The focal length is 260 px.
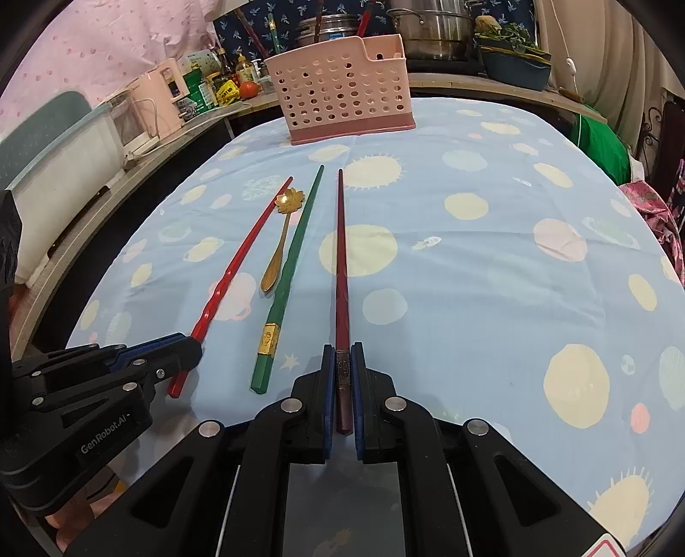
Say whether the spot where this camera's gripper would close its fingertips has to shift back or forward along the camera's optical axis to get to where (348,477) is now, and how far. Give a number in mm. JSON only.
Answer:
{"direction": "back", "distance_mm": 37}

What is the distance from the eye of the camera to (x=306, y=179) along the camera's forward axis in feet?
0.856

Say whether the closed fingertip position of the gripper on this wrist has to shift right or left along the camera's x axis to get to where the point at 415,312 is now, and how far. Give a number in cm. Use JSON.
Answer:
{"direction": "right", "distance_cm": 3.7}

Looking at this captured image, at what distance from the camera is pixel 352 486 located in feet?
0.294

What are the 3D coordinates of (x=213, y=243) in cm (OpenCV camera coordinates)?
(-12.3, -4.2, 22.5)

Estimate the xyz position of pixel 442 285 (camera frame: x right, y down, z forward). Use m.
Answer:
(0.056, -0.001, 0.145)

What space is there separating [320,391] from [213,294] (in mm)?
131

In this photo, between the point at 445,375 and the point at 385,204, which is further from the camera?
the point at 385,204

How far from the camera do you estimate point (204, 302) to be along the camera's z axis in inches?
6.99

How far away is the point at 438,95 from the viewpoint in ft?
1.620

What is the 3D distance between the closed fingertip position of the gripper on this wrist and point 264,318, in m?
0.060

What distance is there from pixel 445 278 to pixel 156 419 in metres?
0.202

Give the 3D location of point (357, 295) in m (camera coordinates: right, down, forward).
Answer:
(0.008, 0.004, 0.154)

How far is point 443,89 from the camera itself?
18.59 inches

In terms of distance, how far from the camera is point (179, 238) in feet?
0.823

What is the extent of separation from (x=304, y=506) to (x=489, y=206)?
0.741 feet

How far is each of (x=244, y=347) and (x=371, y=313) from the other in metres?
0.077

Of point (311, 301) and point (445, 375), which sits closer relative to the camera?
point (445, 375)

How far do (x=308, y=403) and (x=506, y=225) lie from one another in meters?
0.175

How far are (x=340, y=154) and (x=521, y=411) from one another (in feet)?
0.986

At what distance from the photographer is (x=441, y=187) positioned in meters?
0.205

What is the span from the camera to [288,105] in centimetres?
30.7

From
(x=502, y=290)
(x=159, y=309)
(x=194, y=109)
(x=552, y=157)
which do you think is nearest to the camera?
(x=502, y=290)

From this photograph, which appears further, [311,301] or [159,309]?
[159,309]

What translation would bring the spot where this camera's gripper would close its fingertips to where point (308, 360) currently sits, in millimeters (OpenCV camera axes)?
(-20, 1, 4)

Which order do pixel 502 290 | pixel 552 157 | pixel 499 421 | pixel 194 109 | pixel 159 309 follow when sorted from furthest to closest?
pixel 194 109, pixel 552 157, pixel 159 309, pixel 502 290, pixel 499 421

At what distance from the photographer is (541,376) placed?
0.098 metres
